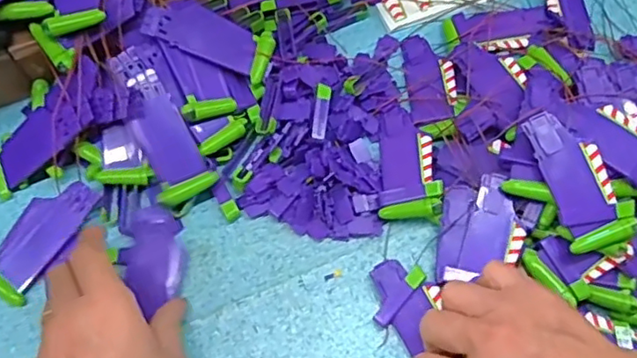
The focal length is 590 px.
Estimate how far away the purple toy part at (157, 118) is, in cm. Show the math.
Edge pixels: (110, 58), (194, 197)
True size ≈ 11.1 cm
Size in the image = √((194 − 110)² + (197 − 58)²) = 162 px
Depth = focal length × true size / size in the image = 590 × 11.1 / 162 = 40.4 cm
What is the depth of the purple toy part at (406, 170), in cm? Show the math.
Edge pixels: (400, 105), (399, 220)
True size ≈ 8.3 cm
Size in the image = √((400 − 399)² + (220 − 105)²) = 115 px
Depth = focal length × true size / size in the image = 590 × 8.3 / 115 = 42.6 cm
